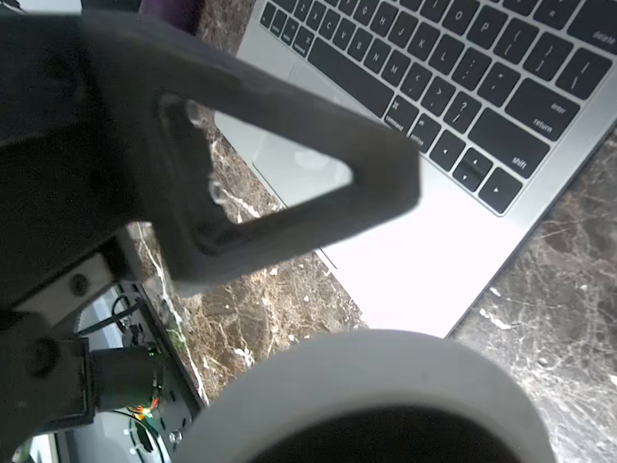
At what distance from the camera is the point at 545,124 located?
16.8 centimetres

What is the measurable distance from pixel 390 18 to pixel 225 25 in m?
0.226

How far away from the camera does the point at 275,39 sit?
335mm

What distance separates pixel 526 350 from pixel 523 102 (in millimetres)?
112

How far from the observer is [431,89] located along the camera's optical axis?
0.712 feet

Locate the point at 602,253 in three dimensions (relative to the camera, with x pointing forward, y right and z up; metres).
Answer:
(0.150, 0.130, -0.009)

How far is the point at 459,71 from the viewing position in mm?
205

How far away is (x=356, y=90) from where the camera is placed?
0.261 metres

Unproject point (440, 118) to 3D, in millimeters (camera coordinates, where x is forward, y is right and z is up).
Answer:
(211, 74, 58)

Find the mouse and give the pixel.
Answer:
(354, 459)

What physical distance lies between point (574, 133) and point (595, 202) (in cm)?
3.0

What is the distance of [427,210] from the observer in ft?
0.689

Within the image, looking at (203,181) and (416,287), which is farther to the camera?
(416,287)

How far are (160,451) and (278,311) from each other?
9.43 inches

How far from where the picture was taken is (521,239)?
0.559 ft

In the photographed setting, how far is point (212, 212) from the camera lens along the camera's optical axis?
0.333ft

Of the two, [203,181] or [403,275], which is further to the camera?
[403,275]

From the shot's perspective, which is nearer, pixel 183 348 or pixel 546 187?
pixel 546 187
